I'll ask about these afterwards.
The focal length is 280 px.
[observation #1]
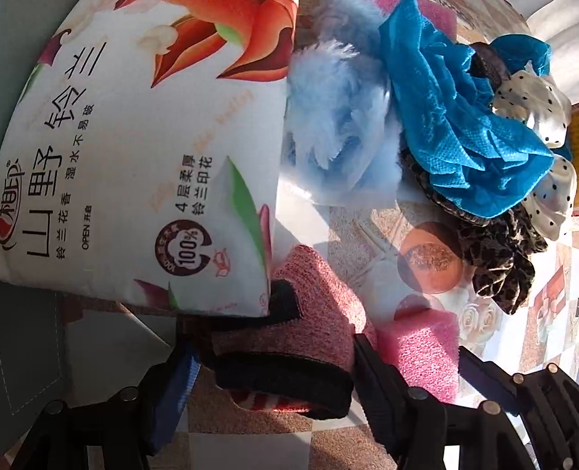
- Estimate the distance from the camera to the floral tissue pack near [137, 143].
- 53 millimetres.
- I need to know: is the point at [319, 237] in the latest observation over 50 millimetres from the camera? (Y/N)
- Y.
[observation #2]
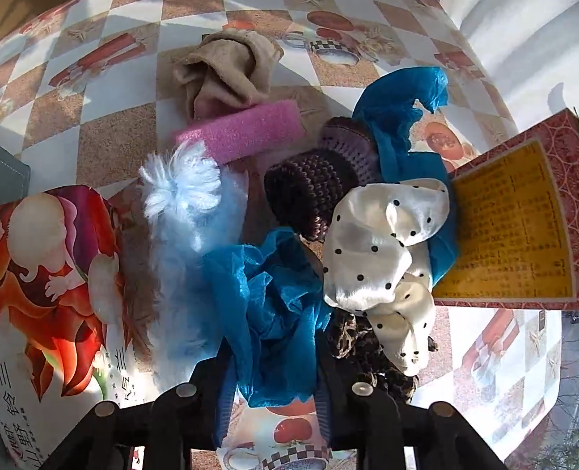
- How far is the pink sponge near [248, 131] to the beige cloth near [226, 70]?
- 41 millimetres.
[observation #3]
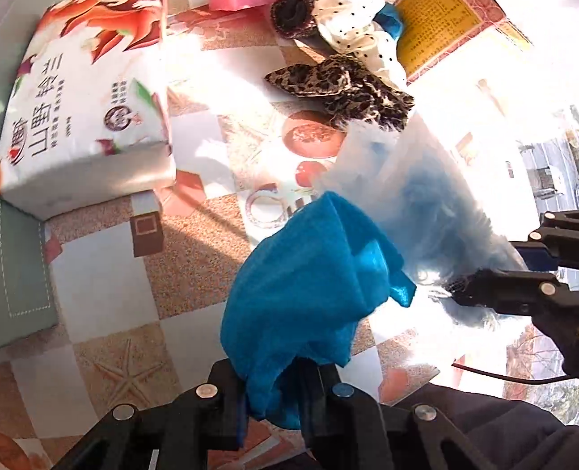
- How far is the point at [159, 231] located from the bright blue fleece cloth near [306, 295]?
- 121 millimetres.
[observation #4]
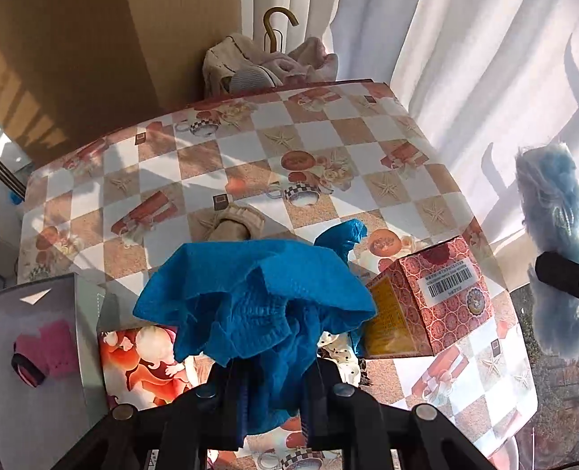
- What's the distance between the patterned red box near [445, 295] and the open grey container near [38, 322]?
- 480 millimetres.
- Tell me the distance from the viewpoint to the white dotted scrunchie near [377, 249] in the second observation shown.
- 95 millimetres.
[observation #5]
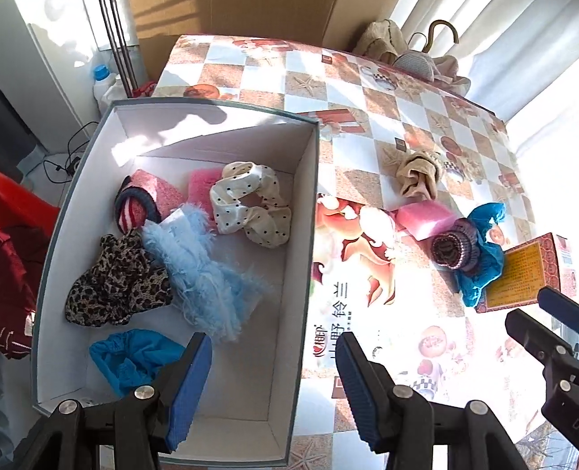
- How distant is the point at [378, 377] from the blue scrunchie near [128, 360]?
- 199 millimetres.
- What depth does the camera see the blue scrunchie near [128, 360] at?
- 179 millimetres.
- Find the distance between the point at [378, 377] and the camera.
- 79 millimetres.
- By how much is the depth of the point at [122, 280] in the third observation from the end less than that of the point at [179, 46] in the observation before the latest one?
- 340 millimetres.
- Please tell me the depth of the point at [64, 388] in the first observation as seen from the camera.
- 90 millimetres.
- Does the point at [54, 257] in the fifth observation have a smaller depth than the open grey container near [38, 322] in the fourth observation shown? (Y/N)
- Y.
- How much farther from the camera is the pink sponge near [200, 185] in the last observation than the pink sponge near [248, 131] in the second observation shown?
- 132 millimetres.
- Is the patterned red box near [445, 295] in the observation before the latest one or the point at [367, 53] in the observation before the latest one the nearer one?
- The patterned red box near [445, 295] in the observation before the latest one.
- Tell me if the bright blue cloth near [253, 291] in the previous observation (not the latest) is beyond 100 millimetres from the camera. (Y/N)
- N.
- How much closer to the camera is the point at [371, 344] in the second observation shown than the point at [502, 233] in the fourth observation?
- 199 millimetres.
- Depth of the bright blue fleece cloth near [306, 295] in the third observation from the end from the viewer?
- 73 millimetres.
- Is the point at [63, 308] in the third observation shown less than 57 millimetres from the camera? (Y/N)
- N.
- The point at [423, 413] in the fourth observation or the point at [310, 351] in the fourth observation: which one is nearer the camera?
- The point at [423, 413] in the fourth observation.
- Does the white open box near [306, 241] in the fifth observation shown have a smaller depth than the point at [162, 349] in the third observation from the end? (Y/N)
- N.
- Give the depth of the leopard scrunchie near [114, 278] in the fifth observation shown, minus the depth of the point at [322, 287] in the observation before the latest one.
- 119 millimetres.
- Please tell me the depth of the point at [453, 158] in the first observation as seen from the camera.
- 85 millimetres.
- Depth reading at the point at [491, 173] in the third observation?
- 278 millimetres.
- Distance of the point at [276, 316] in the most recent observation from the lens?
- 264 millimetres.
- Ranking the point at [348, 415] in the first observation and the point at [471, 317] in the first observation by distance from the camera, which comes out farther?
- The point at [471, 317] in the first observation.
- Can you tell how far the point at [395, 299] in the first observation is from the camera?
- 134 millimetres.
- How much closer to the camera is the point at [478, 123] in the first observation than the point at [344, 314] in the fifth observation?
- 141 millimetres.
